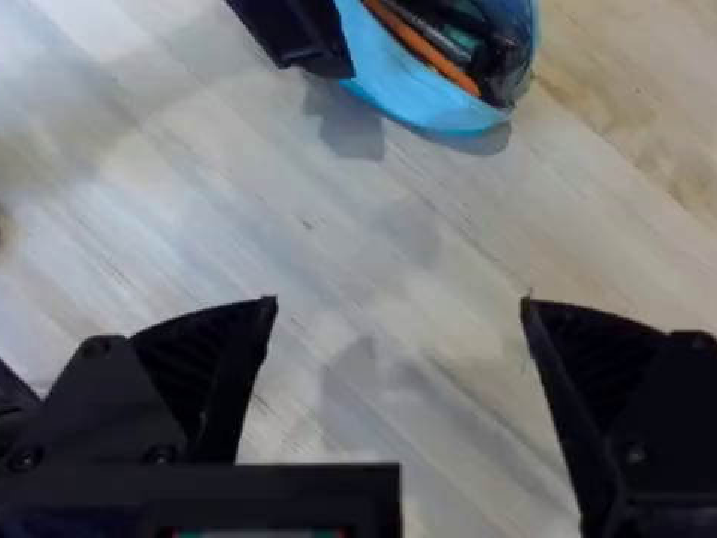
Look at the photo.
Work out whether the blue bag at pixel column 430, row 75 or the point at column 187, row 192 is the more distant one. The point at column 187, row 192
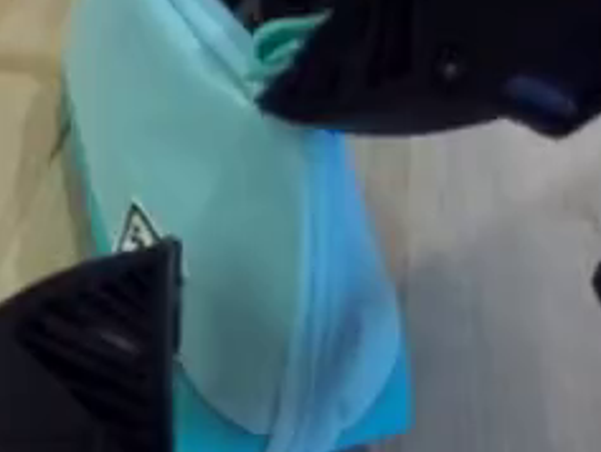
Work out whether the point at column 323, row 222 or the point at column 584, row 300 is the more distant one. The point at column 584, row 300
